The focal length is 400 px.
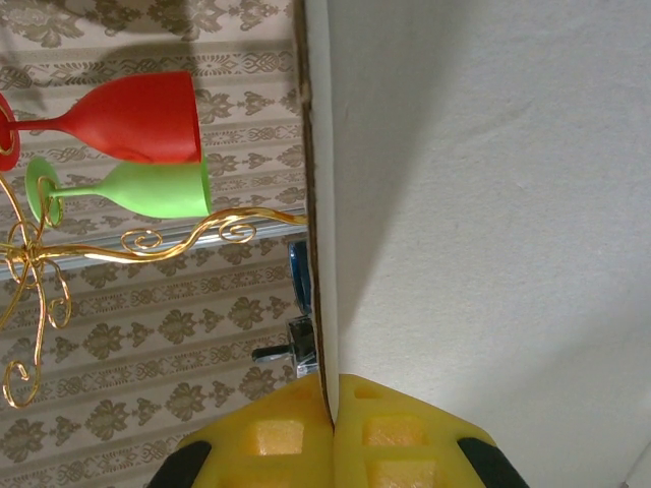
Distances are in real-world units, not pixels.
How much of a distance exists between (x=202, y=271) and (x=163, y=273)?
0.259 feet

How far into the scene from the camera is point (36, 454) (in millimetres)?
669

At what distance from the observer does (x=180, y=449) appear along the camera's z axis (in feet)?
0.205

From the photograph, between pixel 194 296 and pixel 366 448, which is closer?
pixel 366 448

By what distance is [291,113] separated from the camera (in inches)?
22.56

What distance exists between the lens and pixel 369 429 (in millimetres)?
70

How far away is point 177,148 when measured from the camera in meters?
0.352

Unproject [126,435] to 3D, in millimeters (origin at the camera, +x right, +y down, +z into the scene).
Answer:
(-359, 342, 699)

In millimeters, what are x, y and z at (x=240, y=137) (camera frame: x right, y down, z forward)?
(-133, -160, 600)

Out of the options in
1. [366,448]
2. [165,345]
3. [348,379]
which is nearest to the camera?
[366,448]

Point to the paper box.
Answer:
(489, 203)

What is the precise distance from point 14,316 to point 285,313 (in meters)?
0.510

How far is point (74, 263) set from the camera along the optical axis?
782 mm

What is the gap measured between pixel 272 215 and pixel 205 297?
505 millimetres

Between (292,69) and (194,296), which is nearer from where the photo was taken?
(292,69)

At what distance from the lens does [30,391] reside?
2.295 ft

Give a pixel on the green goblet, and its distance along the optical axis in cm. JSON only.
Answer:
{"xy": [153, 189], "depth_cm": 40.7}

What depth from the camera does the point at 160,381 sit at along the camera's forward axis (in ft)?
2.424

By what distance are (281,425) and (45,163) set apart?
47.3 centimetres
